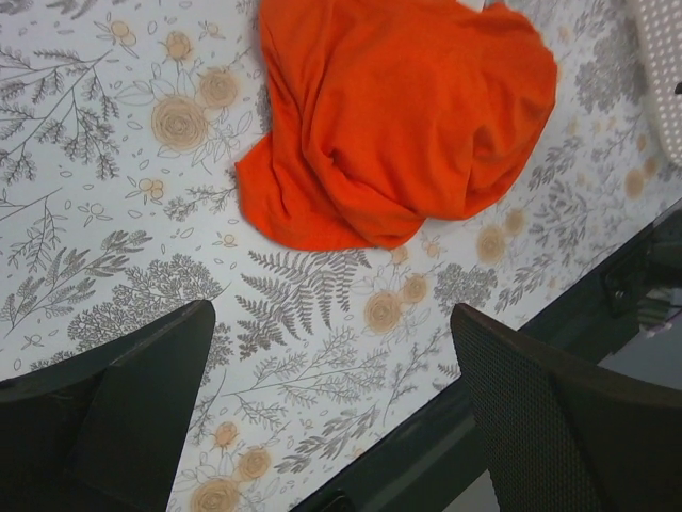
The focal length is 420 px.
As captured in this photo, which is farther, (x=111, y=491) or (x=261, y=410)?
(x=261, y=410)

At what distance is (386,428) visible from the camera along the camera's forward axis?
0.411m

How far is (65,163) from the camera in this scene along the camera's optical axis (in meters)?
0.281

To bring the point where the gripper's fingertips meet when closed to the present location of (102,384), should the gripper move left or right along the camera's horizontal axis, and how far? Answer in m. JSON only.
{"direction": "left", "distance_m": 0.043}

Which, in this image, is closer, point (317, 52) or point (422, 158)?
point (317, 52)

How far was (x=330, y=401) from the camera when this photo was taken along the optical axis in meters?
0.383

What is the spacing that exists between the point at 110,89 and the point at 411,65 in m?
0.220

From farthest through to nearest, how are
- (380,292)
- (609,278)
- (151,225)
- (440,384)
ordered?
1. (609,278)
2. (440,384)
3. (380,292)
4. (151,225)

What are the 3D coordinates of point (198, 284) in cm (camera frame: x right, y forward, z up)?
(-10.4, 32.4, -1.9)

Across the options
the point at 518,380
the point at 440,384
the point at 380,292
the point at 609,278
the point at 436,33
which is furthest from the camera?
the point at 609,278

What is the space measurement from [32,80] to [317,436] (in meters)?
0.350

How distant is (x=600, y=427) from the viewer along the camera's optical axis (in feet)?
0.212

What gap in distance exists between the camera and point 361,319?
15.31 inches

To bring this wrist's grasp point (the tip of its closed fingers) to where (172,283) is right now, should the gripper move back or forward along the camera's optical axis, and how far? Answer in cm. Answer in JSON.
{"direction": "forward", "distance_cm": 16.7}

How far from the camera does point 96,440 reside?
0.078 metres

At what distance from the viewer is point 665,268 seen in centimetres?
53.5

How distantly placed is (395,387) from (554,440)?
0.347m

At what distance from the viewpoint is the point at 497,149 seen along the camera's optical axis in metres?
0.374

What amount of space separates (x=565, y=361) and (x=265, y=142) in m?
0.285

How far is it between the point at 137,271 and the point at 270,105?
165 mm

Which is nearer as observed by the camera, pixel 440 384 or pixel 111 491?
pixel 111 491

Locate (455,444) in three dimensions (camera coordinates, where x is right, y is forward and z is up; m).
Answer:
(0.134, 0.452, -0.200)

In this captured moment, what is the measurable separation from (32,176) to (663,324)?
76.9 cm

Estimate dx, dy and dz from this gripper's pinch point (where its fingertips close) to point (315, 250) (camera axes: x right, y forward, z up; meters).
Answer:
(-0.013, 0.207, 0.026)

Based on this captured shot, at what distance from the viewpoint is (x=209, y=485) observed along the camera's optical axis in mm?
342

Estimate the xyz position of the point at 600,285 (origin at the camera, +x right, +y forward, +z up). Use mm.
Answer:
(345, 533, -33)

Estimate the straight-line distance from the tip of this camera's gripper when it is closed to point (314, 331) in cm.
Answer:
22.5
